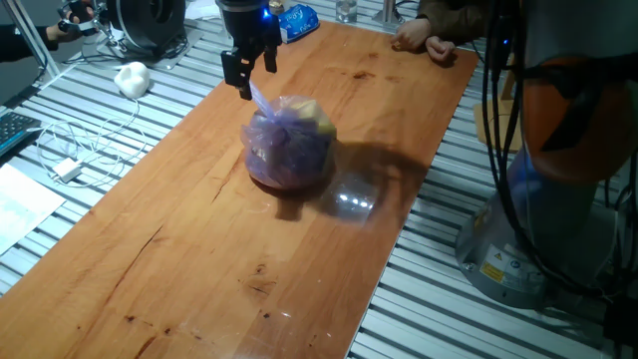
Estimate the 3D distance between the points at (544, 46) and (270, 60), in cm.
49.2
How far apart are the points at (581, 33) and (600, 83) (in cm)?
5.3
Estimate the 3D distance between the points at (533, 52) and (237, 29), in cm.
43.5
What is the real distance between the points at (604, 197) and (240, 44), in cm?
55.3
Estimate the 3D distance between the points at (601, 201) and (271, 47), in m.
0.556
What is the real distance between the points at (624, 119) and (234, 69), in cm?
53.5
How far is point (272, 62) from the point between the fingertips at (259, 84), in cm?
4.7
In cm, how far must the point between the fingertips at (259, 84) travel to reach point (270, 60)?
4.8
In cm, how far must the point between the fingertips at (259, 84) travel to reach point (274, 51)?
6.5
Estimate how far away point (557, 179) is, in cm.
51.8
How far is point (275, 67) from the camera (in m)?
0.849
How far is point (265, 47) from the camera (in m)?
0.808
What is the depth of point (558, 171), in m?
0.510
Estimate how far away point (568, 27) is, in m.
0.458
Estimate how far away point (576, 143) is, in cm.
48.6
